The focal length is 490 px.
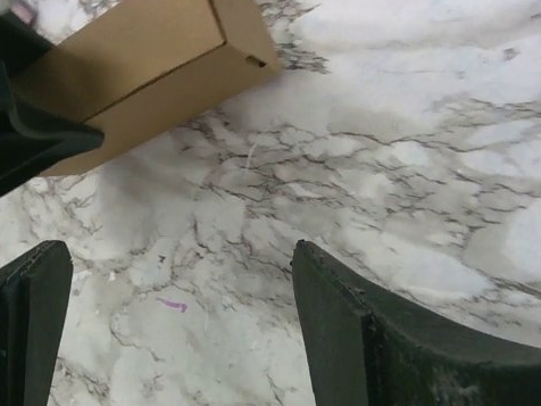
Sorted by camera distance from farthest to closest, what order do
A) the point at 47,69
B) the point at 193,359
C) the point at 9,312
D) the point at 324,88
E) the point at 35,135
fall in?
the point at 324,88
the point at 193,359
the point at 47,69
the point at 35,135
the point at 9,312

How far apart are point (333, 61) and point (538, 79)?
0.12m

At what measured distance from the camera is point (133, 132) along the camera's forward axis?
33.1 cm

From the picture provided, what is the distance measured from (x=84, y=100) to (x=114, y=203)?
0.432 ft

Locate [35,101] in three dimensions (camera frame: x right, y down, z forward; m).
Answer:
(-0.139, -0.060, 0.273)

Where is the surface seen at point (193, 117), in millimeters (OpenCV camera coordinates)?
(-59, -65, 370)

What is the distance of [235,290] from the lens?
308 mm

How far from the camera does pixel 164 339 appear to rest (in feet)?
1.05

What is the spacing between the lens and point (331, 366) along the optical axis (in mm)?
111

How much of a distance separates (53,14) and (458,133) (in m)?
0.45

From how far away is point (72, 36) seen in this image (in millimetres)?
262

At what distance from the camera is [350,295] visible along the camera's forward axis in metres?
0.10

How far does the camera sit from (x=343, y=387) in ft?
0.34

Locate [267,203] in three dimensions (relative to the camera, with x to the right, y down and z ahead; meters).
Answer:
(-0.003, 0.000, 0.319)

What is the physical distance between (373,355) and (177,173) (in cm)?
29.1

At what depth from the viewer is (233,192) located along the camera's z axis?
33.3 centimetres

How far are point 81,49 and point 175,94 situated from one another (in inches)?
2.32

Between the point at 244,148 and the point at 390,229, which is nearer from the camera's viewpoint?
the point at 390,229

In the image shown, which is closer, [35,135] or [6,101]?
[6,101]

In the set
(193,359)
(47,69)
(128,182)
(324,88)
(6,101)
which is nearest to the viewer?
(6,101)

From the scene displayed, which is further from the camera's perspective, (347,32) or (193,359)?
(347,32)

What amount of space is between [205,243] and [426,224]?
5.42 inches

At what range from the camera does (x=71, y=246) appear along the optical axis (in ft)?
1.26
